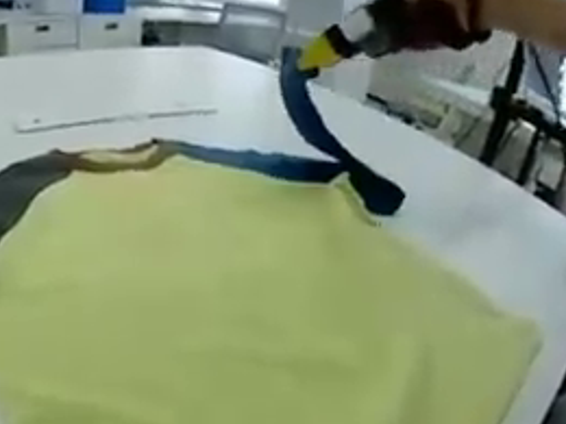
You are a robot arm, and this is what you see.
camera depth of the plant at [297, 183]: not in this picture
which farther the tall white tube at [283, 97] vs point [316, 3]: tall white tube not found
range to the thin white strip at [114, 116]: 58.7 centimetres
